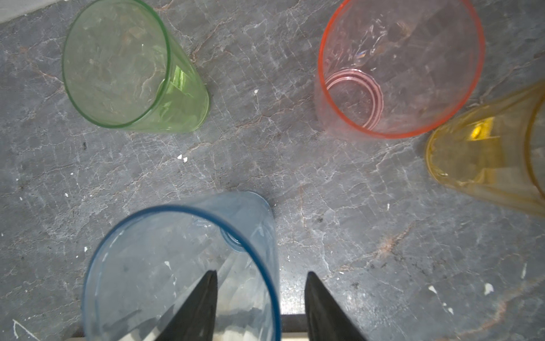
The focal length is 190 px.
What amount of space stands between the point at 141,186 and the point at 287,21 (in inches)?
9.41

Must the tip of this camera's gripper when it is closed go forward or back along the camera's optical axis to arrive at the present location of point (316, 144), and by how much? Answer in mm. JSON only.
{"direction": "forward", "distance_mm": 105}

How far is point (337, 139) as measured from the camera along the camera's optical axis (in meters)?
0.196

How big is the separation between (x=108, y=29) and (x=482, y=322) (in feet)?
1.325

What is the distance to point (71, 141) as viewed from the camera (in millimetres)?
241

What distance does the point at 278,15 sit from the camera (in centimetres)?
20.2

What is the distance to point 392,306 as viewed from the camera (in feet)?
0.631

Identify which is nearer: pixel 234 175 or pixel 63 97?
pixel 234 175

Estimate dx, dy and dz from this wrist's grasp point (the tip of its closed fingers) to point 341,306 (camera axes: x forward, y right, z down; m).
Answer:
(0.105, 0.086, 0.082)

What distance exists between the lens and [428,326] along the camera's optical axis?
0.188m

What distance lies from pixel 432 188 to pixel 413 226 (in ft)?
0.126

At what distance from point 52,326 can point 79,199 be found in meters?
0.169

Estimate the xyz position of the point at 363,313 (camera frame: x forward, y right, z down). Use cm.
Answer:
(19.7, 10.7, 13.8)

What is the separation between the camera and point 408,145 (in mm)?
187

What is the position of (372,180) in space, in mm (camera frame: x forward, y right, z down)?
(192, 114, 9)

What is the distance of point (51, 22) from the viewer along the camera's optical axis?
242mm

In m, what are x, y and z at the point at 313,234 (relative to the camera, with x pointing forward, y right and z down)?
(0.202, 0.056, 0.063)

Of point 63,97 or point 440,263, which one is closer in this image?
point 440,263

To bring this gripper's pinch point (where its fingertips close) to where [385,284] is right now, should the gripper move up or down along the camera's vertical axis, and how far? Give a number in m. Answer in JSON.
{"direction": "down", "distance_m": 0.057}

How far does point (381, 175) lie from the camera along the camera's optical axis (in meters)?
0.191

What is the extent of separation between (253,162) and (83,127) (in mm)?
219

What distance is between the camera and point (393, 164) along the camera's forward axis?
0.621ft

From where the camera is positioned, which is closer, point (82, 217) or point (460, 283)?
point (460, 283)

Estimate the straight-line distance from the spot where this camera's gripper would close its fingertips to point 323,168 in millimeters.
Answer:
135

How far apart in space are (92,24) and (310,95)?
0.607 ft
